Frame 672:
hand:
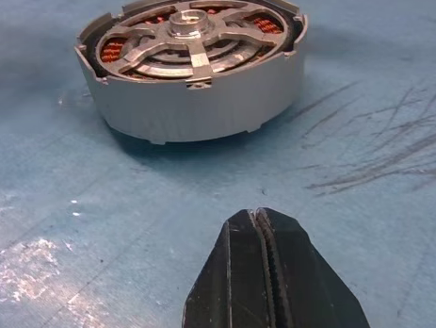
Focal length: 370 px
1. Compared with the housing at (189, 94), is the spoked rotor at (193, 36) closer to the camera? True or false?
False.
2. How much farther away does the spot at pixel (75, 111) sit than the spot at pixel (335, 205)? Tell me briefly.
5.4 centimetres behind.
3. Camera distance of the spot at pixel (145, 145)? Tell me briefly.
Roughly 15.7 centimetres from the viewpoint.
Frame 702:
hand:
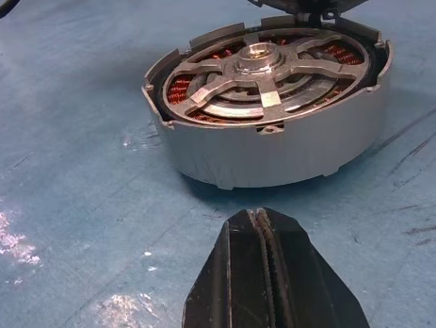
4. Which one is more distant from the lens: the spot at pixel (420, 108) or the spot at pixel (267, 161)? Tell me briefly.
The more distant is the spot at pixel (420, 108).
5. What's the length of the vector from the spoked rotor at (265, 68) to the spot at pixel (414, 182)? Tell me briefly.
6.6 centimetres or so.
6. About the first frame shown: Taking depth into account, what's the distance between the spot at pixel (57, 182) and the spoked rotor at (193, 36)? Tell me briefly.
About 8.0 centimetres.
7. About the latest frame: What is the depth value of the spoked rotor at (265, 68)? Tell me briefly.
That's 13.3 centimetres.
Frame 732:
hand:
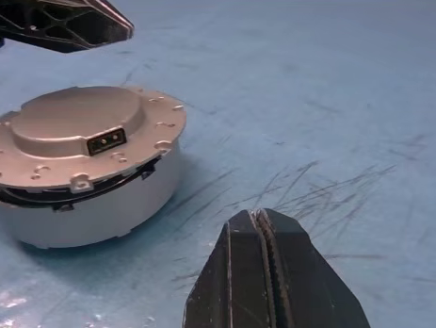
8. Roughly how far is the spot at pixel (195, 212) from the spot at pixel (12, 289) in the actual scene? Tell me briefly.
Roughly 8.9 centimetres in a straight line.
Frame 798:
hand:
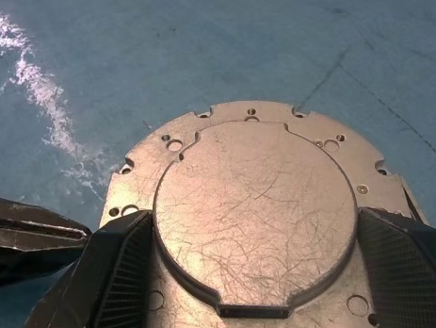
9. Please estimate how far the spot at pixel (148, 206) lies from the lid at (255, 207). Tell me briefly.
About 3.1 centimetres apart.
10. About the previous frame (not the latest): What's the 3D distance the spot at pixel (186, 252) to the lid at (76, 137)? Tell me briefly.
Estimated: 7.0 centimetres.
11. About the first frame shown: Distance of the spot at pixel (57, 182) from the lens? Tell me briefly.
Depth: 14.3 centimetres.
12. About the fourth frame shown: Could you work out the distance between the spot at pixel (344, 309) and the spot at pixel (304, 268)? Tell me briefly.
Around 1.3 centimetres.
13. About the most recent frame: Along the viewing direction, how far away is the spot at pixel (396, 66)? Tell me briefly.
It's about 20.9 centimetres away.
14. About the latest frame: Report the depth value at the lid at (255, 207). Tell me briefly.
Close to 9.9 centimetres.
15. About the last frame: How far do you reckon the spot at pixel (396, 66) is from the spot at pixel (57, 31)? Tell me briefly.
About 23.5 centimetres.
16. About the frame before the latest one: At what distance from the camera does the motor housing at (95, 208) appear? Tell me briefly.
The camera is 15.1 centimetres from the motor housing at (95, 208).
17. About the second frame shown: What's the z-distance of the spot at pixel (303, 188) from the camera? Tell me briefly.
13.9 centimetres, roughly.
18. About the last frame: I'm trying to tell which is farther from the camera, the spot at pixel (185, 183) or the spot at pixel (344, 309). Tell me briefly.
The spot at pixel (185, 183), it's more distant.
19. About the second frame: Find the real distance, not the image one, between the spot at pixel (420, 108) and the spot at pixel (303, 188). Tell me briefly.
Best guess: 6.8 centimetres.
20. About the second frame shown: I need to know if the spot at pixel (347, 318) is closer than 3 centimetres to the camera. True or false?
False.
